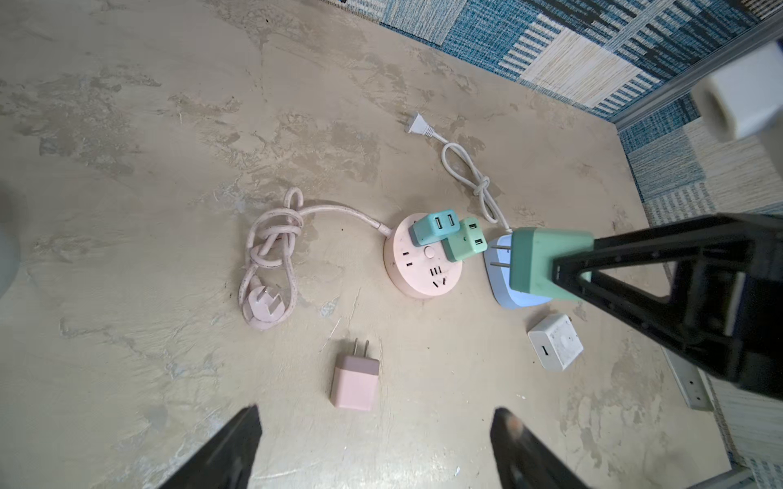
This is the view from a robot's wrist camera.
[INFO] required jaw opening for the small white adapter at (553, 337): 0.062 m
[INFO] the small white adapter at (553, 337) depth estimate: 0.375 m
[INFO] the teal charger at (439, 225) z-depth: 0.305 m
